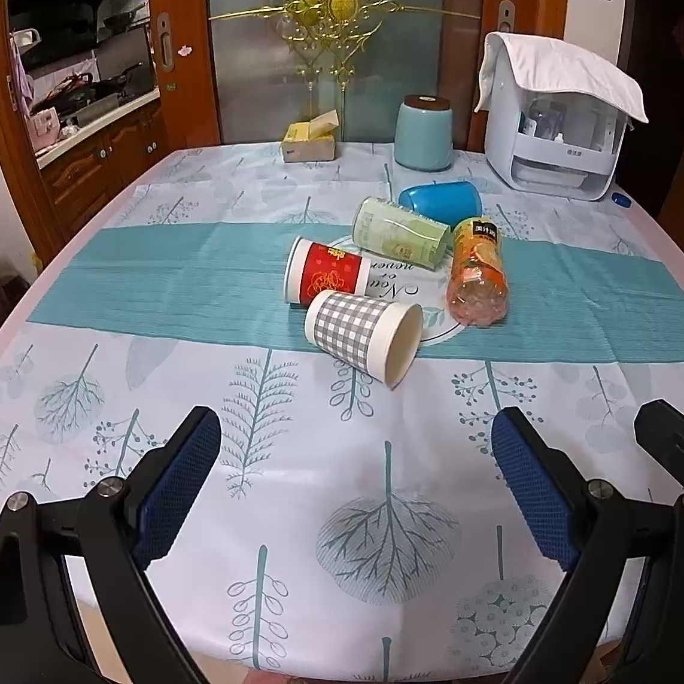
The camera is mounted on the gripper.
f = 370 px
A ruler laid along the grey checked paper cup at <373, 334> would read about 4.0 inches.
The breadth of the grey checked paper cup at <373, 334> is about 2.3 inches.
The white appliance at <559, 104> is at a depth of 19.5 inches.
The segment joining the grey checked paper cup at <373, 334> and the tissue box at <310, 142> has a length of 20.2 inches.
